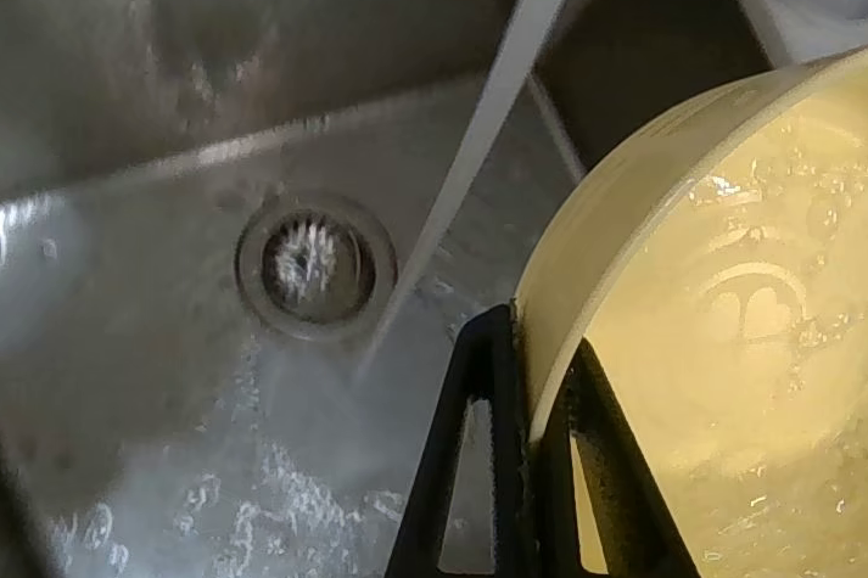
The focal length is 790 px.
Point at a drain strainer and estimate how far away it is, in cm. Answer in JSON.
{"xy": [314, 250], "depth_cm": 58.1}
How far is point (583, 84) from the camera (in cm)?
59.9
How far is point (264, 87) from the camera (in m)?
0.512
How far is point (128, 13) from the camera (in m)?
0.399
